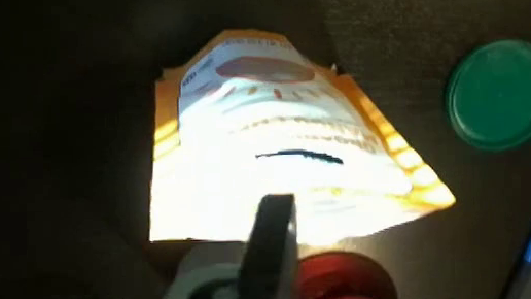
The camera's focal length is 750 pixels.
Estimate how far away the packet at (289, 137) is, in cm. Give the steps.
Real size ≈ 13.7 cm
Edges: (154, 134), (406, 140)
Size in the image = sqrt((406 - 154)^2 + (140 - 134)^2) = 252 px
Depth = focal length * real size / size in the image = 750 * 13.7 / 252 = 40.8 cm
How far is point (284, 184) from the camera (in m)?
0.357
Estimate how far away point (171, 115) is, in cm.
41.4
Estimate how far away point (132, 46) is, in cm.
48.2
